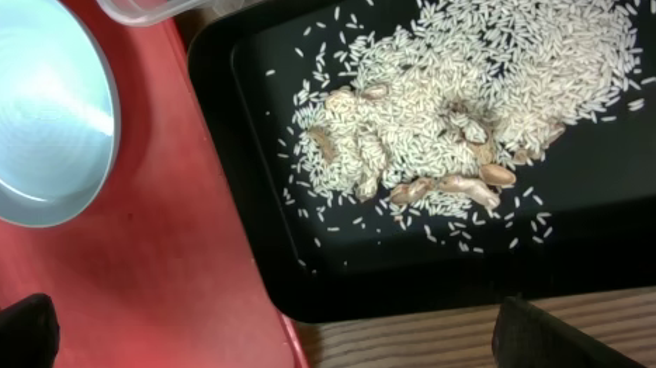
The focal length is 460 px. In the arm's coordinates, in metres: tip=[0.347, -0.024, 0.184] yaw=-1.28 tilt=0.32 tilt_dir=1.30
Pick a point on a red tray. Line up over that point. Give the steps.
Red tray: pixel (177, 334)
Going straight down, the gripper lands at: (363, 131)
Error right in the image: about -0.137 m
Error up in the image: about -0.176 m
Image right, in the arm's axes = (cos(yaw), sin(yaw)) = (cos(-1.28), sin(-1.28)) = (0.287, -0.958)
Image up, in the arm's axes = (-sin(yaw), cos(yaw)) = (0.958, 0.287)
Move = error right * image right + error up * image up = -0.137 * (0.287, -0.958) + (-0.176) * (0.958, 0.287) = (-0.208, 0.081) m
Target = tip + move = (0.347, -0.024) + (-0.208, 0.081) = (0.139, 0.057) m
Length of the move = sqrt((-0.208)^2 + 0.081^2) = 0.223 m
Already lined up (within 0.02 m)? 0.223 >= 0.02, so no
